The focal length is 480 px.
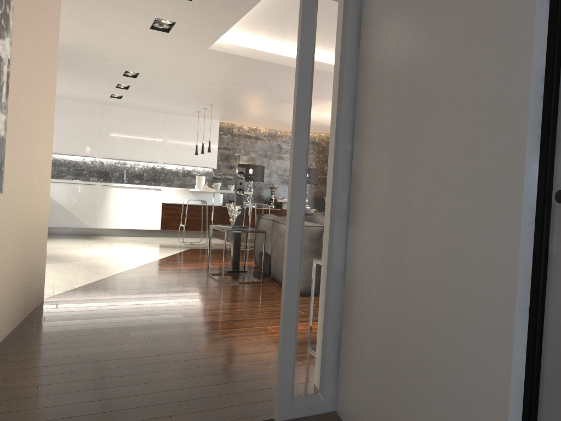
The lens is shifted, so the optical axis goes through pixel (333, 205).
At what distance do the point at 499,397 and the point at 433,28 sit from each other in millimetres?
1078

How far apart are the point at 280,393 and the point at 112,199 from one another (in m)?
8.11

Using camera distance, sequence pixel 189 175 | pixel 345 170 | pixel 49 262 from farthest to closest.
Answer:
pixel 189 175, pixel 49 262, pixel 345 170

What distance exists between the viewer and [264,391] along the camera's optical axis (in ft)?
7.55

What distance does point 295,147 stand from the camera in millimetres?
1989

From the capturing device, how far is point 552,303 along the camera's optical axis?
1.06 metres

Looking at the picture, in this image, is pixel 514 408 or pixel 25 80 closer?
pixel 514 408

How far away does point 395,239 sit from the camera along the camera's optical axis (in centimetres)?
168

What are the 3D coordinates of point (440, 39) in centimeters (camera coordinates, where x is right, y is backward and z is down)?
(33, -147, -50)

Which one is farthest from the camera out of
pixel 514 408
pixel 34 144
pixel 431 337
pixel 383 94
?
pixel 34 144

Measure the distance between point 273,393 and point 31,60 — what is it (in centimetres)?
255

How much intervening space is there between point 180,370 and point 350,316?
1054 millimetres

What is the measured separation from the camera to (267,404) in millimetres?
2157

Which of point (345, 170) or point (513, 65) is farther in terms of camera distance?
point (345, 170)

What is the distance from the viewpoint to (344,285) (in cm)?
211

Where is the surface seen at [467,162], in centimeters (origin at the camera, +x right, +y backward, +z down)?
(36, -130, -12)

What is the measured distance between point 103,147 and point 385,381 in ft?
29.6

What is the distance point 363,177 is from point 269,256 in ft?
12.3

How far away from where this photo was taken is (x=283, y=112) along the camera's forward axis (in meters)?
8.87

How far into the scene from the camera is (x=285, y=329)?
200 cm

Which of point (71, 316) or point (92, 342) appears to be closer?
point (92, 342)

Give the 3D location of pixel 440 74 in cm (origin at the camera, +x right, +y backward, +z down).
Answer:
(32, -146, -40)

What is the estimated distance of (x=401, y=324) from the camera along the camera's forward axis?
5.25 ft
